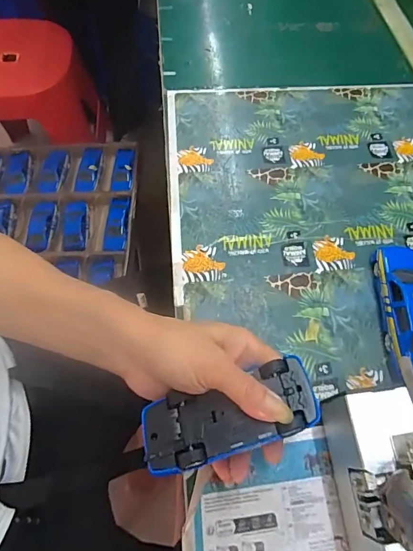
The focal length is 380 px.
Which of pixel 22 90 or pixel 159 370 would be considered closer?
pixel 159 370

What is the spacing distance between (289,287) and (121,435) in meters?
0.323

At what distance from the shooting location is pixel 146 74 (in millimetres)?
1297

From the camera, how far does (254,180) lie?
457mm

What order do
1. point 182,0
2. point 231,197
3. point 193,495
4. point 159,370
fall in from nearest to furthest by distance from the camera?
point 159,370 → point 193,495 → point 231,197 → point 182,0

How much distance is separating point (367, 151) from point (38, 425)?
51.6 centimetres

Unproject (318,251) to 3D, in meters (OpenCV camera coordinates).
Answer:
(0.127, -0.034, 0.422)

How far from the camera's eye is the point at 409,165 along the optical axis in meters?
0.463

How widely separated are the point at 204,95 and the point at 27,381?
16.85 inches

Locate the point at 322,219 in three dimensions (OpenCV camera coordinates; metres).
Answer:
(0.138, -0.073, 0.437)

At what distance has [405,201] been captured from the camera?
0.443m

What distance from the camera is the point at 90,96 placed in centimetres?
116.1

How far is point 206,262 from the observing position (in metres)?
0.419

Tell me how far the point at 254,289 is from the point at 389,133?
299 millimetres

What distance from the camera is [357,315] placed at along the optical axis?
0.397 metres

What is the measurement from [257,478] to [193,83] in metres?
0.472

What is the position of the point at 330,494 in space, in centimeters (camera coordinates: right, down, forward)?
(10.5, 16.7, 35.0)

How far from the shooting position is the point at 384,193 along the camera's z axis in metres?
0.449

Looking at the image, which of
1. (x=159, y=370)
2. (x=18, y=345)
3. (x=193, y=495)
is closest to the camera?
(x=159, y=370)

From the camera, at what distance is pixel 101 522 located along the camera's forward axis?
0.520 m

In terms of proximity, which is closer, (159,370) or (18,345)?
(159,370)

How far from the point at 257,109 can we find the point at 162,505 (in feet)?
2.573

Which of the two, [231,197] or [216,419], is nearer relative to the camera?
[216,419]
